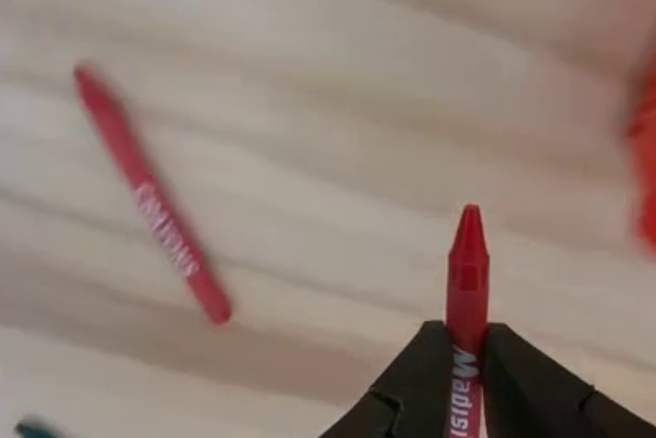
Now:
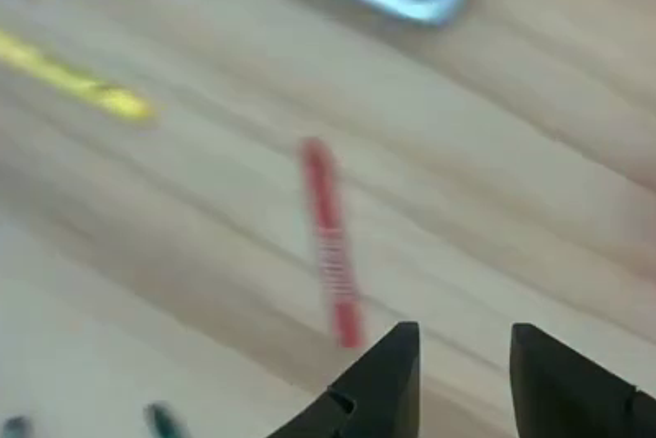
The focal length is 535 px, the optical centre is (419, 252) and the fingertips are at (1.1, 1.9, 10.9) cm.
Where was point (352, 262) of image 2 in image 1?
[187, 217]
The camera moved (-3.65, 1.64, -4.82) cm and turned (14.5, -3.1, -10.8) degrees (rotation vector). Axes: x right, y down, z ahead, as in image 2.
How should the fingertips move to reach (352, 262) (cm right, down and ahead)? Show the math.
Same point in image 1: (187, 217)
Lens distortion: small
Corrected for the turn = (187, 217) rotated by (-14.5, 3.1, 10.8) degrees = (217, 312)
Shift in x = 217 - 352 = -135 px
Pixels from centre = 217 - 419 = -202 px
Depth = (focal length * move right - pixels from centre * move ahead) / shift = (535 * (-3.65) - (-202) * (-4.82)) / (-135) = (-1952.75 - 973.64) / (-135) = -2926.39 / (-135) = 21.7 cm
Right of the camera = (x - centre x) * depth / focal length = (352 - 419) * 21.7 / 535 = -2.7 cm
Down from the camera = (y - centre y) * depth / focal length = (262 - 252) * 21.7 / 535 = 0.4 cm
Offset = (right, down, depth) - fingertips = (-2.7, 0.4, 21.7) - (1.1, 1.9, 10.9) = (-3.8, -1.5, 10.8) cm
Would closing now pinch that exact spot? no
